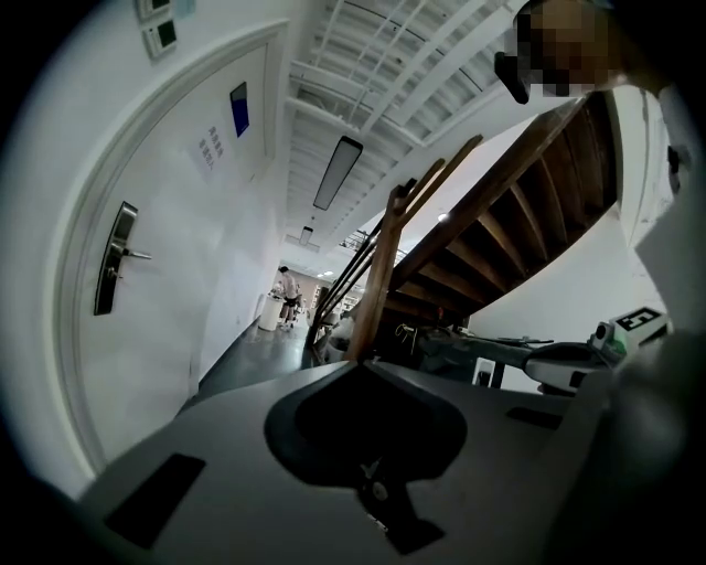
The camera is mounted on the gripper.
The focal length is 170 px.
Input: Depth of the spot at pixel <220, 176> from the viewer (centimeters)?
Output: Around 63.0 centimeters
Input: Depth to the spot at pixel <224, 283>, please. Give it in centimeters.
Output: Around 120.3 centimeters
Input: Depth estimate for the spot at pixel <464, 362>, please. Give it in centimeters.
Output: Around 58.1 centimeters
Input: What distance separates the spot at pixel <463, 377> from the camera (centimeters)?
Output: Around 55.7 centimeters
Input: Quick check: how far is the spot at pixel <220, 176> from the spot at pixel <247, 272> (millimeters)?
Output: Around 1448 millimeters
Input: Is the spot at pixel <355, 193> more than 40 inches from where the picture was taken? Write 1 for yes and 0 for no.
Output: 1
